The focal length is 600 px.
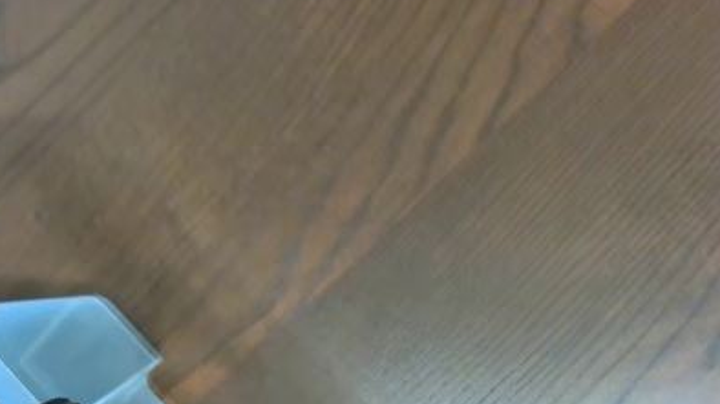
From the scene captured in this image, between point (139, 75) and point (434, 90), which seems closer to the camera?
point (434, 90)

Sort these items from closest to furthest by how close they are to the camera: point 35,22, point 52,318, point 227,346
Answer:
point 52,318, point 227,346, point 35,22

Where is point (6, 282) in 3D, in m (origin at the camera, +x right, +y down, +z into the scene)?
(-0.242, 0.055, 0.404)

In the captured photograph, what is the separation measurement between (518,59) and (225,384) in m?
0.267

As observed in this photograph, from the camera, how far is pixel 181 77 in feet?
1.248

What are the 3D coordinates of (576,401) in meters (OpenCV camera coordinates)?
(0.126, 0.115, 0.335)

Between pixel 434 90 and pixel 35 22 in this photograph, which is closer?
pixel 434 90

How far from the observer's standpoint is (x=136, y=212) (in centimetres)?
38.6

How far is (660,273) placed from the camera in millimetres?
327

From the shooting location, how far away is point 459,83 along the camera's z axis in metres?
0.348

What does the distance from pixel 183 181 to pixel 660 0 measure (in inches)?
11.73

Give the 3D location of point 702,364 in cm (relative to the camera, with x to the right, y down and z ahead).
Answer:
(19.2, 9.1, 32.3)

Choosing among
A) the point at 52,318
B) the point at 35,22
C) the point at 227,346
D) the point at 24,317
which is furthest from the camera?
the point at 35,22

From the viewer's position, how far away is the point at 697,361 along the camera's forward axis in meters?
0.323

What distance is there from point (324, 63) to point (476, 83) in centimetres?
9.1

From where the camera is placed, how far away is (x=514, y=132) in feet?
1.122

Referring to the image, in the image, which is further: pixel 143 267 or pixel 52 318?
pixel 143 267

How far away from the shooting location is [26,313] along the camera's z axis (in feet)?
1.054

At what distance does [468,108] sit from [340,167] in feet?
0.271

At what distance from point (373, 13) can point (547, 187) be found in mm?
144

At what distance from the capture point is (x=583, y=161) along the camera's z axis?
33.5cm

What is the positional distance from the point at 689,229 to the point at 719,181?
0.030 meters

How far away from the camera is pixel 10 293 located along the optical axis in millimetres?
403
